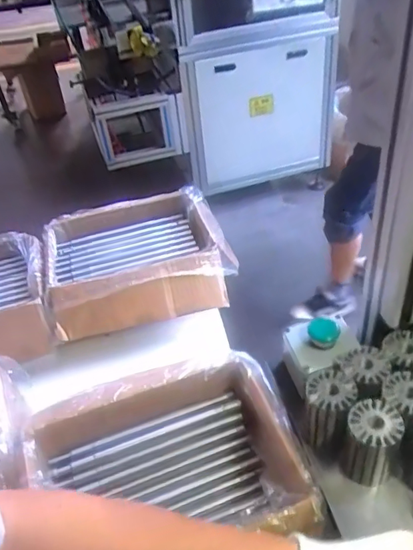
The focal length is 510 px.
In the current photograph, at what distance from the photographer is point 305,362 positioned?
59.7 centimetres

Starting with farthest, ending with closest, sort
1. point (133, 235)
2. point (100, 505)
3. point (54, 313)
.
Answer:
point (133, 235)
point (54, 313)
point (100, 505)

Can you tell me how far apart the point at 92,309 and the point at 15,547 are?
50.3 centimetres

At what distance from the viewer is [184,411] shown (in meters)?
0.653

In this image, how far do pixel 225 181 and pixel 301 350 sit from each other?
2059 millimetres

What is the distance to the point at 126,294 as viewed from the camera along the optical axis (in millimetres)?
812

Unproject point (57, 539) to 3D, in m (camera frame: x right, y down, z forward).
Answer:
(-0.096, 0.170, 0.330)

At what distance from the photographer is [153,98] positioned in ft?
7.916

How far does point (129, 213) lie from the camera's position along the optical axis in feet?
3.362

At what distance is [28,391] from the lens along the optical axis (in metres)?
0.767

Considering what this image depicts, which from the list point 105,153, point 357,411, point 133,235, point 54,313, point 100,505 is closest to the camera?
point 100,505

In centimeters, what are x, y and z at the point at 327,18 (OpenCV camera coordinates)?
(58.7, -124.8, 245.3)

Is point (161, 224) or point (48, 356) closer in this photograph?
point (48, 356)

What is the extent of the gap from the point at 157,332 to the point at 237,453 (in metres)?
0.278

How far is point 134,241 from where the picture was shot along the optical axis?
0.975m

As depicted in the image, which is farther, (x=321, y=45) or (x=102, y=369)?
(x=321, y=45)

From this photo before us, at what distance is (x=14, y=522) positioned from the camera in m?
0.325

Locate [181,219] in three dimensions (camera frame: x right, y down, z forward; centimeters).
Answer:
(-4.9, -10.8, 97.7)

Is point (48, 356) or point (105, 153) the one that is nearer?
point (48, 356)

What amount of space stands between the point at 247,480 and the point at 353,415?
20.3cm

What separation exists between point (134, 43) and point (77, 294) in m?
1.328

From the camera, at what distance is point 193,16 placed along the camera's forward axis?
256.1 centimetres

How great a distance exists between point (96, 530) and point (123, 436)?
0.998ft
